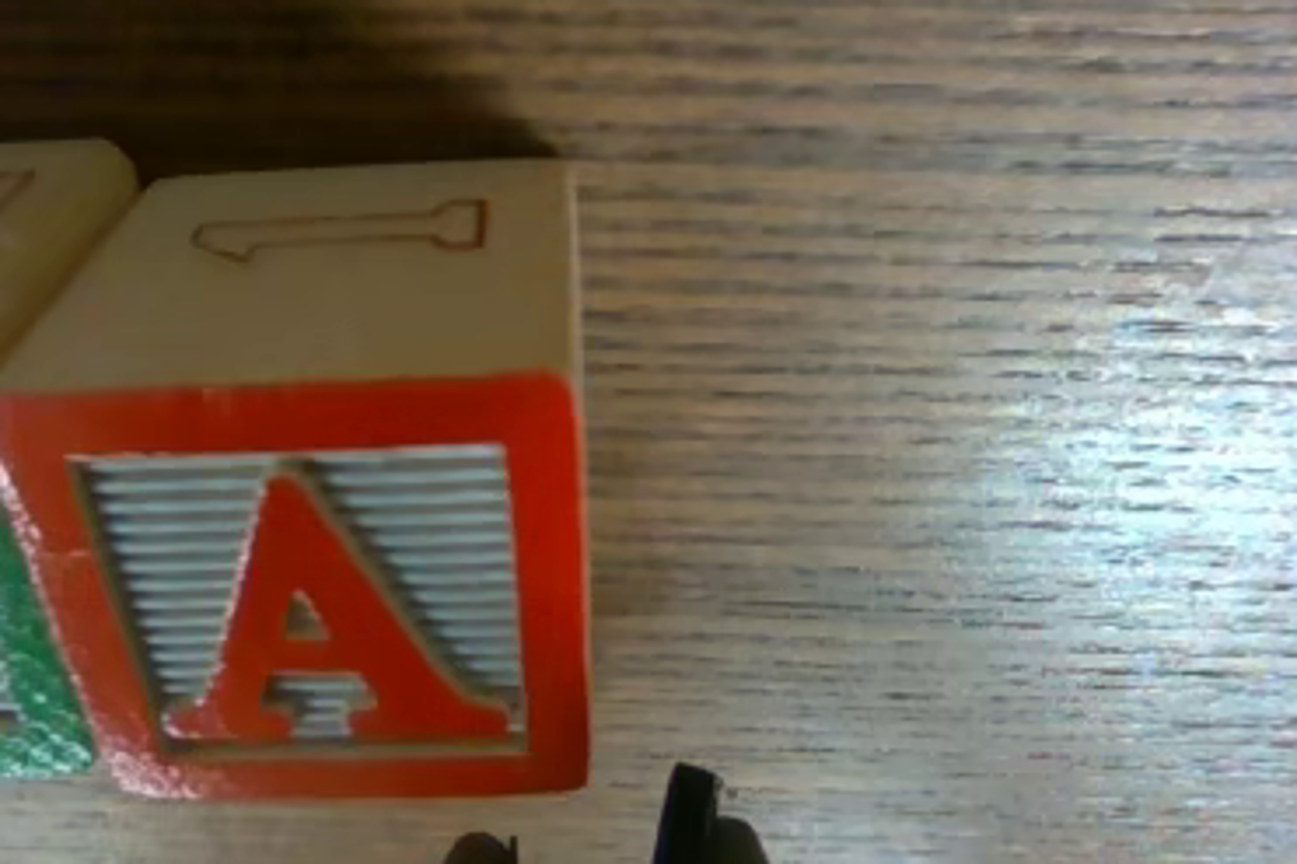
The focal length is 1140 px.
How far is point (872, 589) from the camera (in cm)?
10.0
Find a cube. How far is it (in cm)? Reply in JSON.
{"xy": [284, 445], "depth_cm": 5.7}
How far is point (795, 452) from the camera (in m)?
0.092
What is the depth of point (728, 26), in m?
0.074
